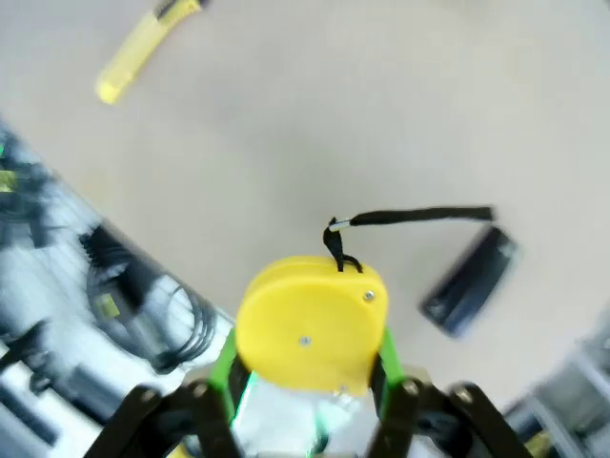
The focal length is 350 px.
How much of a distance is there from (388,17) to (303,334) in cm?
27.7

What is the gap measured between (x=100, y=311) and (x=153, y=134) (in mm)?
382

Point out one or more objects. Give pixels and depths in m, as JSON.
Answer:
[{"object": "yellow tape measure", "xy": [310, 325], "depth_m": 0.116}]

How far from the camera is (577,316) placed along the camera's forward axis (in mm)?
350

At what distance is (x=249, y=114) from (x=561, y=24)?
0.349 m

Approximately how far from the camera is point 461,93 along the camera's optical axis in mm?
275

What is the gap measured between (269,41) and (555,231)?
355mm

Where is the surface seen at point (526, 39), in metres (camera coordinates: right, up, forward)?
(0.221, 0.199, 0.251)

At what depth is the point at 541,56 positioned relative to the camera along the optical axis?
255 mm

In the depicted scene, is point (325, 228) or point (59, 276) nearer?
point (325, 228)

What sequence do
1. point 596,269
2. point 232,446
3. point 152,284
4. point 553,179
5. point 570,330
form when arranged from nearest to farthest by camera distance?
point 232,446 < point 553,179 < point 596,269 < point 570,330 < point 152,284

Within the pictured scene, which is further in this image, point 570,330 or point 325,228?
point 570,330

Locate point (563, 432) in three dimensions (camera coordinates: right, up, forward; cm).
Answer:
(124.5, -92.7, 112.2)

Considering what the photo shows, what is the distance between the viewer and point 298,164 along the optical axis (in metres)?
0.303

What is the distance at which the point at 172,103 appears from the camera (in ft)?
0.938

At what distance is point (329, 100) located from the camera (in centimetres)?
28.3

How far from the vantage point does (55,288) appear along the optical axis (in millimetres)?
522

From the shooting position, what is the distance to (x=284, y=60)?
0.272 meters
